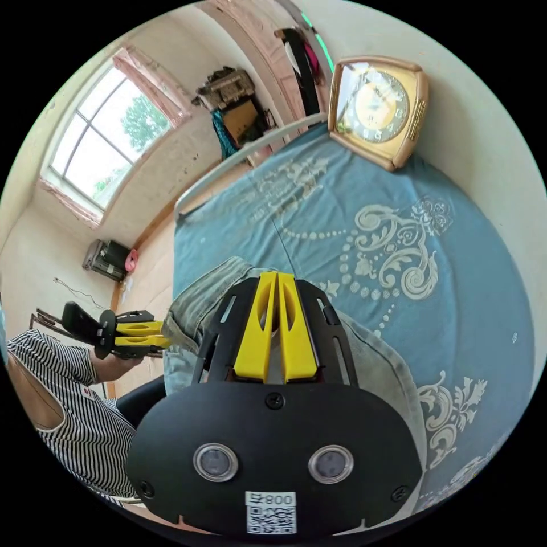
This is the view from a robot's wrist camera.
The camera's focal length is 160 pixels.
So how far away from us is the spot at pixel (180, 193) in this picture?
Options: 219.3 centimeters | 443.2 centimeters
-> 219.3 centimeters
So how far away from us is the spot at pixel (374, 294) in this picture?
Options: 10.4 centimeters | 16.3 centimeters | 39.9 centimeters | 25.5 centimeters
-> 25.5 centimeters
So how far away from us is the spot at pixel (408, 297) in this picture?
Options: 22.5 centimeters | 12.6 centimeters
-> 22.5 centimeters
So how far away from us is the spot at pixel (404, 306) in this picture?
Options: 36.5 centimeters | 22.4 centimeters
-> 22.4 centimeters
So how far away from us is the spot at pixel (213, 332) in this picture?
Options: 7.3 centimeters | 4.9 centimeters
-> 7.3 centimeters
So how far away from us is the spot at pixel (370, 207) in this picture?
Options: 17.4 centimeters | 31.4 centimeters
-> 31.4 centimeters
